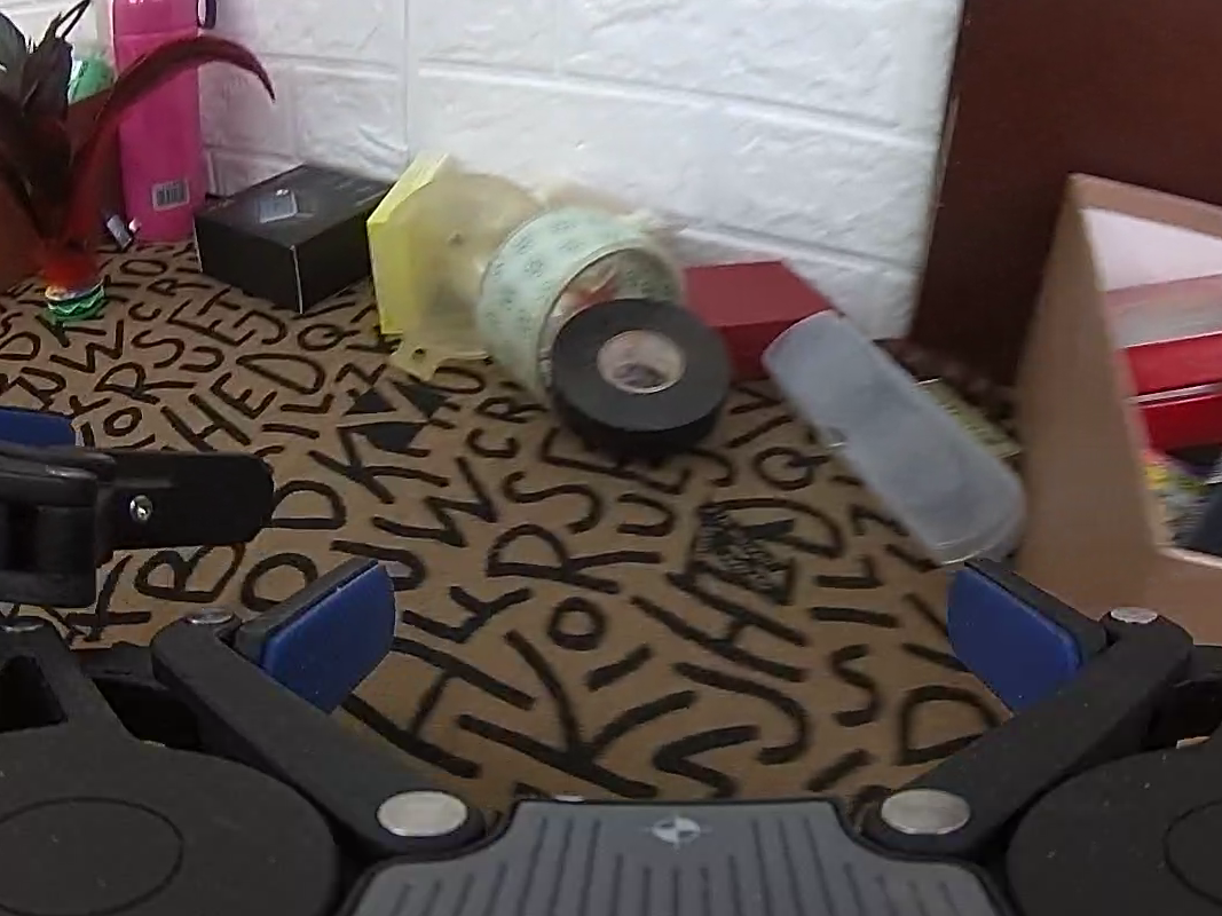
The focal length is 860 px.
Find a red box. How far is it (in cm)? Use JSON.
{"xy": [744, 302], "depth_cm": 43.4}
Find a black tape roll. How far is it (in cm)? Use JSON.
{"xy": [637, 369], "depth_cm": 37.2}
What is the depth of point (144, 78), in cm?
42.5
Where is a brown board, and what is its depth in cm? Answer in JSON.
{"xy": [1120, 48], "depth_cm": 35.2}
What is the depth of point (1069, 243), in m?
0.35
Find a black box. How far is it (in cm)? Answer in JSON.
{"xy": [286, 239], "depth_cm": 44.5}
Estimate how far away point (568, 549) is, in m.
0.32
